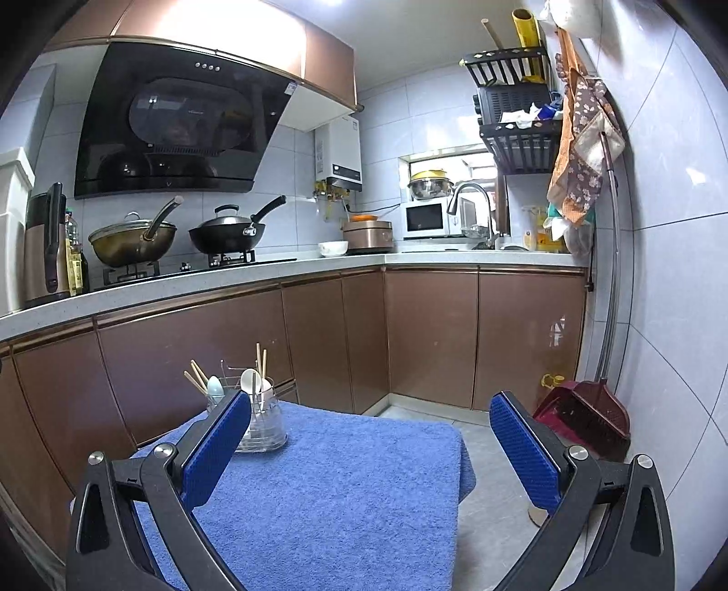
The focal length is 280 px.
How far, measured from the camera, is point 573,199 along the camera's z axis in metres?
0.619

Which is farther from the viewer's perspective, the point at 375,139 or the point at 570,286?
the point at 375,139

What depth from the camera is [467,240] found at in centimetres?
157.9

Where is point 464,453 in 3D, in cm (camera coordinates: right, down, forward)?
(17.5, 26.9, 45.6)

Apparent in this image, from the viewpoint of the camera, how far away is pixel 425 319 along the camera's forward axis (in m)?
1.255

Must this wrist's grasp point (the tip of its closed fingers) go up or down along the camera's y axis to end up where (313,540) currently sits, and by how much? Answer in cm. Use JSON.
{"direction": "down", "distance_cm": 27.0}

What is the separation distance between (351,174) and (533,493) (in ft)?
6.289

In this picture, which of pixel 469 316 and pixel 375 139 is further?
pixel 375 139

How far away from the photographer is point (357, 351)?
3.911ft

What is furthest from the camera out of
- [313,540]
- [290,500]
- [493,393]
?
[493,393]

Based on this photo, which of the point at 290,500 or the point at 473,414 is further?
the point at 473,414

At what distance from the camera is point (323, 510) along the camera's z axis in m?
0.331

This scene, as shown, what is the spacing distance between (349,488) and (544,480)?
1.313 ft

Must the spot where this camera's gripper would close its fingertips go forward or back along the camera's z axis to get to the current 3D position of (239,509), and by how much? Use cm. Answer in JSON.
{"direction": "forward", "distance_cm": 18.5}

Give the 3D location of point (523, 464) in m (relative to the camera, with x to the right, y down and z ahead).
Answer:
(0.054, 0.055, 0.078)

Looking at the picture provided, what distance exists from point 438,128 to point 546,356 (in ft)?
5.036

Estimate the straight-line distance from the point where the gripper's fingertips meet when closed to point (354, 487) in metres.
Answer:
0.352

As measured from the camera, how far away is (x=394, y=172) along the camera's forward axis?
5.884ft

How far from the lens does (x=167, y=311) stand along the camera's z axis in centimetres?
54.3

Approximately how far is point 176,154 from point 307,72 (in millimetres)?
724

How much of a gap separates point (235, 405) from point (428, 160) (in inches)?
77.68

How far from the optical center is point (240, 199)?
1.237 m

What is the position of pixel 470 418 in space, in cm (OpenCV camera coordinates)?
(46.9, 51.8, 119.6)

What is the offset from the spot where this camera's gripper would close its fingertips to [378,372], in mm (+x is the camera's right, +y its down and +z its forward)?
(36, 272, 1216)

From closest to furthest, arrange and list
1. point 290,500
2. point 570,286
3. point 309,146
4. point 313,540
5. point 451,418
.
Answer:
point 313,540 → point 290,500 → point 570,286 → point 451,418 → point 309,146

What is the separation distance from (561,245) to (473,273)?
1.926 ft

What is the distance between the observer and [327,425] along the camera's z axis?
562mm
